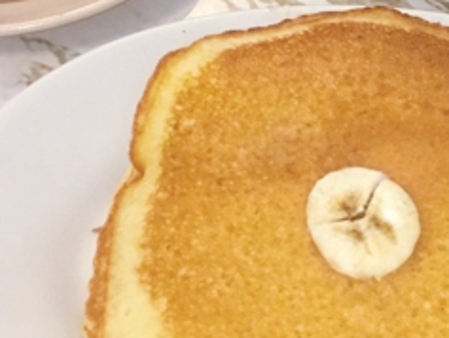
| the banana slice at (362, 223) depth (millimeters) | 406 |
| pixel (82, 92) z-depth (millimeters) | 444 |
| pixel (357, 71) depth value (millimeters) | 441 |
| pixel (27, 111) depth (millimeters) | 433 |
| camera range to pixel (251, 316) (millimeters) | 395 |
